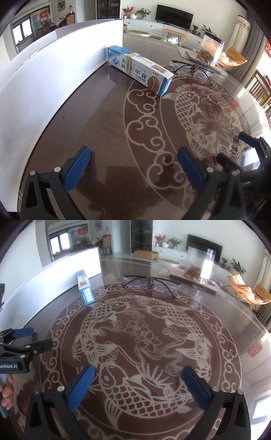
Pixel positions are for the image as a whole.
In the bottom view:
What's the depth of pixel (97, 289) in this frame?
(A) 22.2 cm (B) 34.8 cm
A
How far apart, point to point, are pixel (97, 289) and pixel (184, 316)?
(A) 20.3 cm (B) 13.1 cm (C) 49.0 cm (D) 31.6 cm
A
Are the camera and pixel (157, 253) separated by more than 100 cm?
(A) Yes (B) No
A
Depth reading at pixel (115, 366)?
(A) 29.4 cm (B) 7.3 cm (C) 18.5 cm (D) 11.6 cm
D
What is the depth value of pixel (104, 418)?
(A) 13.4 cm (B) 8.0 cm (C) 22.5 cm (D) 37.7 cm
B
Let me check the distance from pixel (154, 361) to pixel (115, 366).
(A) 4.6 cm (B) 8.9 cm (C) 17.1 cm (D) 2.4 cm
A
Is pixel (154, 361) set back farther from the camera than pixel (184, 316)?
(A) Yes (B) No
B
